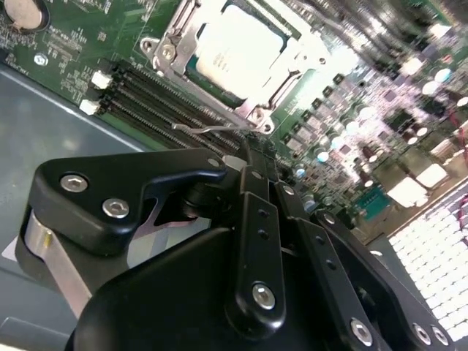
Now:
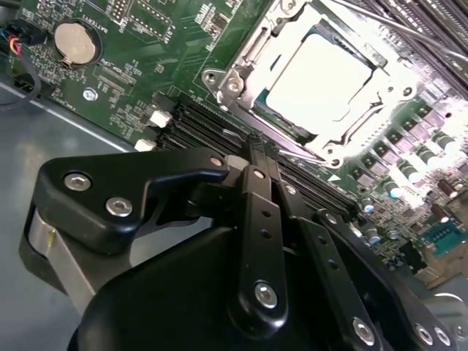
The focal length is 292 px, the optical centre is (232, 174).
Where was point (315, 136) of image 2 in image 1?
[243, 101]
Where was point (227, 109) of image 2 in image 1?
[163, 75]
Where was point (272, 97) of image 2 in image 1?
[201, 63]
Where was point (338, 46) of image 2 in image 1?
[254, 17]
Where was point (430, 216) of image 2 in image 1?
[359, 183]
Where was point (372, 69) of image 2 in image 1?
[286, 39]
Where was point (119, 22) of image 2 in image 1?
out of view
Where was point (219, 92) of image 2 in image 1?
[155, 58]
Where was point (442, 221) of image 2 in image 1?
[366, 185]
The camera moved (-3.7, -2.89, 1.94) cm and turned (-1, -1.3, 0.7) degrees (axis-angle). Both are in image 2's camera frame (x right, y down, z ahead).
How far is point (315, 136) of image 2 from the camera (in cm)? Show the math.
Match in image 1: (243, 101)
Lens distortion: small
Without the rotation = (243, 101) rotated by (1, 1.3, -0.7) degrees = (249, 95)
Disparity in x = 249 − 315 = -66 px
Pixels from centre = 249 − 232 = 17 px
Depth = (focal length × move right − pixels from centre × move ahead) / disparity = (292 × (-3.7) − 17 × 1.94) / (-66) = (-1080.4 − 32.98) / (-66) = -1113.38 / (-66) = 16.9 cm
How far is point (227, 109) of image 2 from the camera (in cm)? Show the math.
Match in image 1: (163, 75)
Lens distortion: small
Without the rotation = (163, 75) rotated by (1, 1.3, -0.7) degrees = (168, 71)
Disparity in x = 168 − 227 = -59 px
Pixels from centre = 168 − 232 = -64 px
Depth = (focal length × move right − pixels from centre × move ahead) / disparity = (292 × (-3.7) − (-64) × 1.94) / (-59) = (-1080.4 − (-124.16)) / (-59) = -956.24 / (-59) = 16.2 cm
